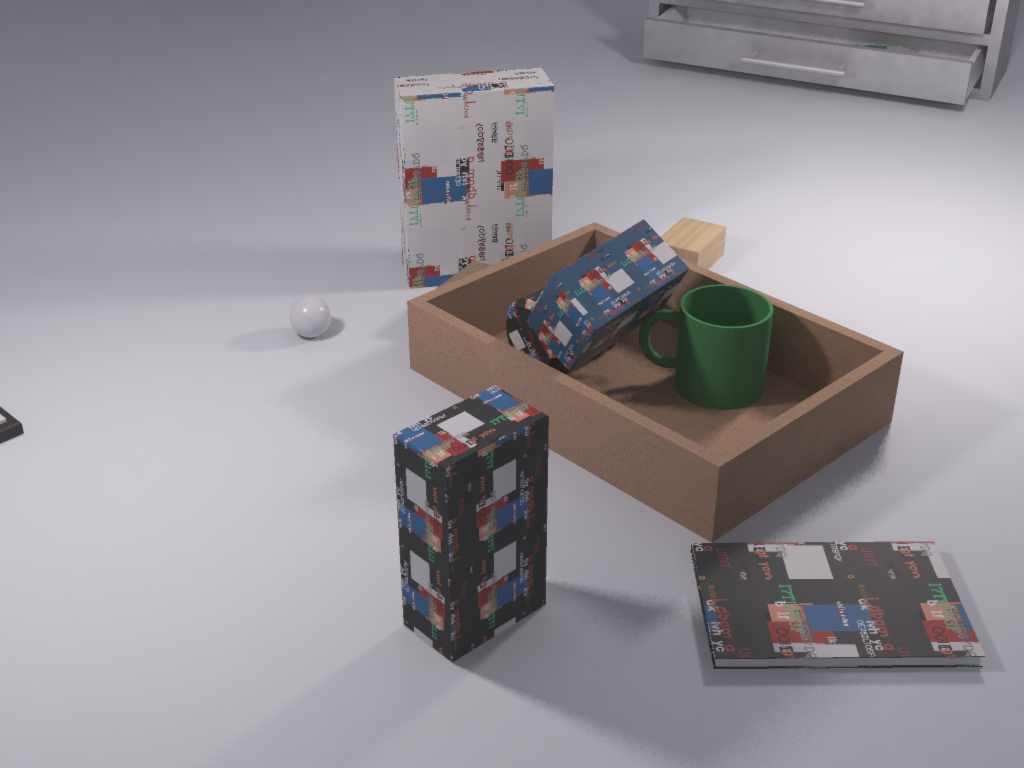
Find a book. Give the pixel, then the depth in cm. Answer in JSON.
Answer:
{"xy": [831, 606], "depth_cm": 100.8}

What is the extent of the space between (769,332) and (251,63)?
118.9 cm

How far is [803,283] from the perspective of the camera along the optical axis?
148.0 cm

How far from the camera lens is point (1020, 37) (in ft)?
7.347

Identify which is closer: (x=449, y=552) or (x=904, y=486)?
(x=449, y=552)

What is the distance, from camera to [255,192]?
66.65 inches

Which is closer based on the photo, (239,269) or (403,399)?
(403,399)

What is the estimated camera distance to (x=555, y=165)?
176.8 cm

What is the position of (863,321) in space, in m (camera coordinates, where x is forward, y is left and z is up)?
(1.407, -0.367, 0.065)

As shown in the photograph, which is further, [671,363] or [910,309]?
[910,309]

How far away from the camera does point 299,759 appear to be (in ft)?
2.933

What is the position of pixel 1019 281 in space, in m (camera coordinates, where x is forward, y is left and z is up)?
(1.484, -0.559, 0.113)

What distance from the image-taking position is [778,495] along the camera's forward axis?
1.140m

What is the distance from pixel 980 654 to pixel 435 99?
75.0 cm

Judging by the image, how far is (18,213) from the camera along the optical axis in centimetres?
163.9

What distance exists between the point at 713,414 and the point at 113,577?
0.549 metres

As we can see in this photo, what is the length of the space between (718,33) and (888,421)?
0.963 m

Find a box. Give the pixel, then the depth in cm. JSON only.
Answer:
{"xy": [473, 169], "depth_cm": 141.1}

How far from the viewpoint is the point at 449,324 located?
1249 millimetres
